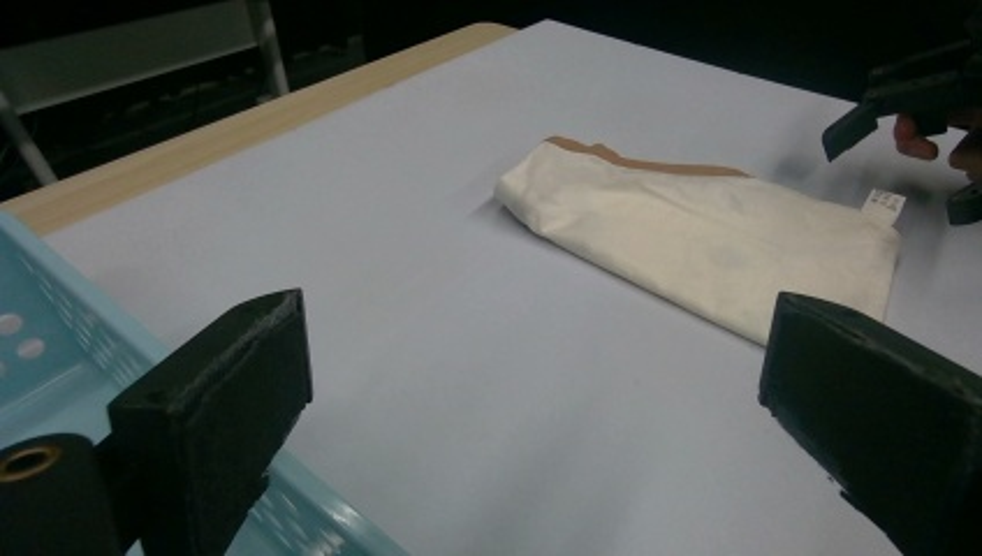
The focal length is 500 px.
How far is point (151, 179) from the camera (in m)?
0.390
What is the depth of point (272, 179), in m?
0.363
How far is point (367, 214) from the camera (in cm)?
33.8
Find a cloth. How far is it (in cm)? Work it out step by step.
Pixel: (707, 232)
Edges: (514, 215), (890, 279)
Apparent span = sqrt((890 - 514)^2 + (279 - 215)^2) = 381 px
True span: about 22.8 cm
Distance = focal length * true span / apparent span = 500 * 22.8 / 381 = 29.9 cm
